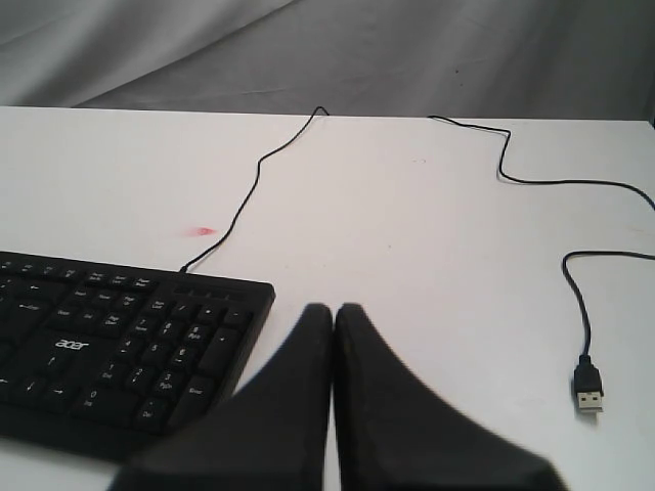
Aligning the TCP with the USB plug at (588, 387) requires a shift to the right.
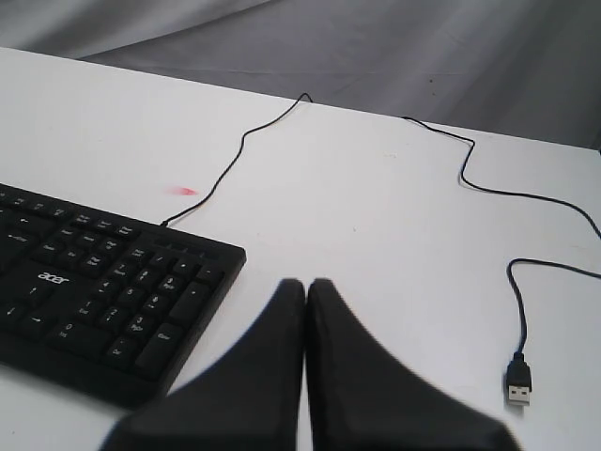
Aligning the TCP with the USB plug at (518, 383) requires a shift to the right.
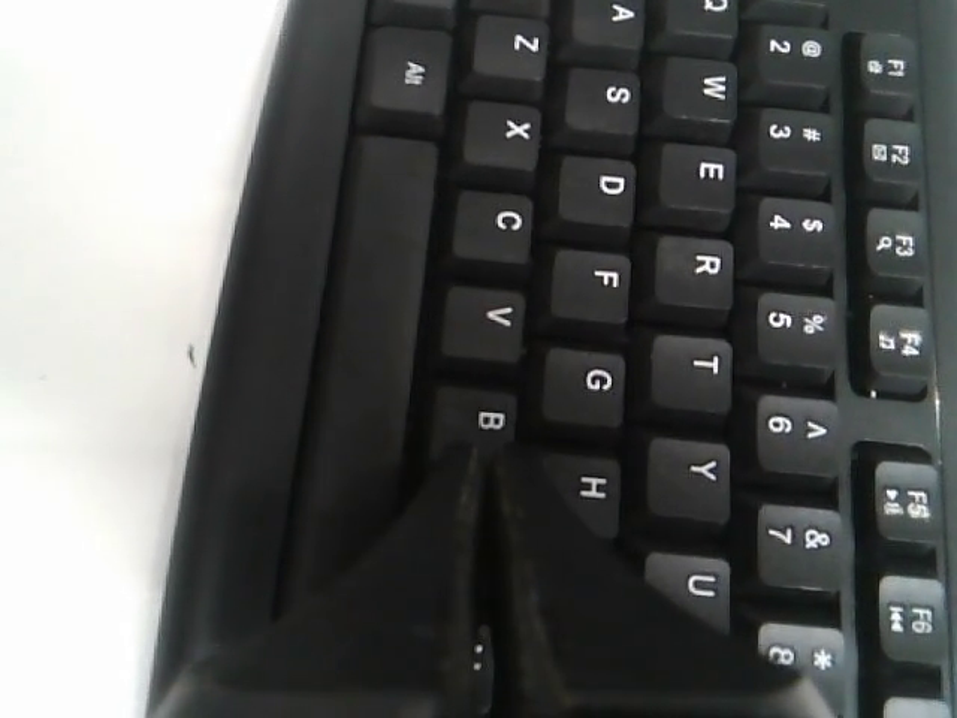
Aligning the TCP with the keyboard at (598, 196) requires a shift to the right.
